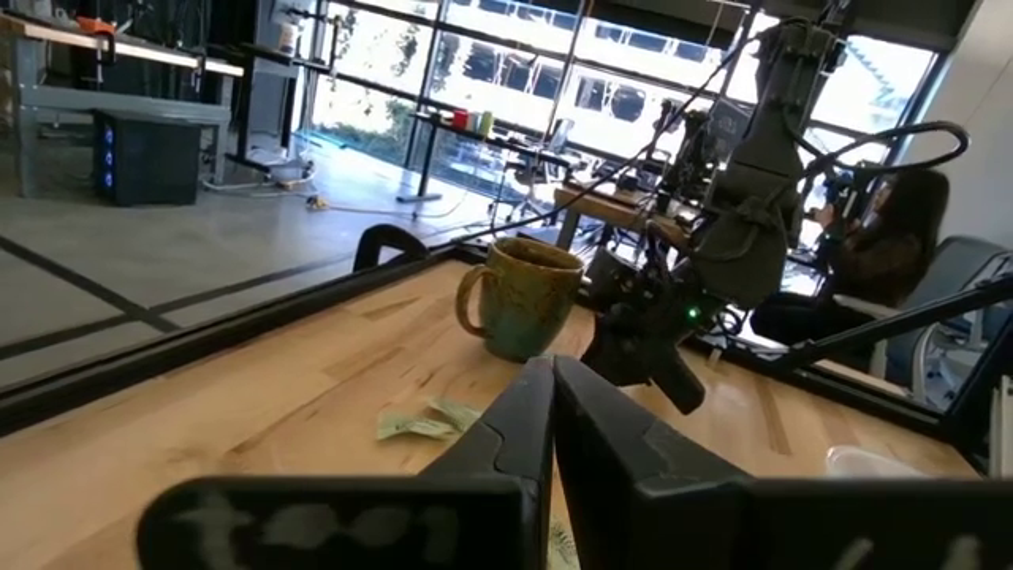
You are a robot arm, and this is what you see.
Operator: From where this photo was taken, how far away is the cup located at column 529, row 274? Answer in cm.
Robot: 49.8
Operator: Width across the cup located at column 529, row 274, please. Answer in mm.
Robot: 111
